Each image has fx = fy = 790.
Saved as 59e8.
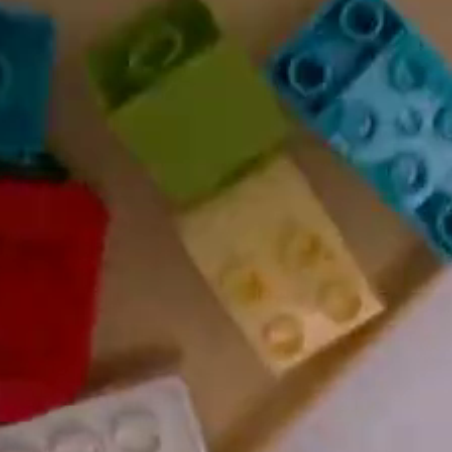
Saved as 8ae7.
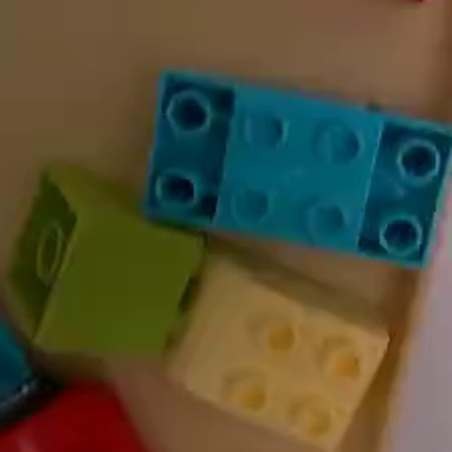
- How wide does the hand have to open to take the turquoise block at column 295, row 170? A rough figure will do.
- Maybe 0.03 meters.
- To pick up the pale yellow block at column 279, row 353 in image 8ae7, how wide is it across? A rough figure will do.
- About 0.05 meters.
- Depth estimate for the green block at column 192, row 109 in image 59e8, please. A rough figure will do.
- It's 0.17 meters away.
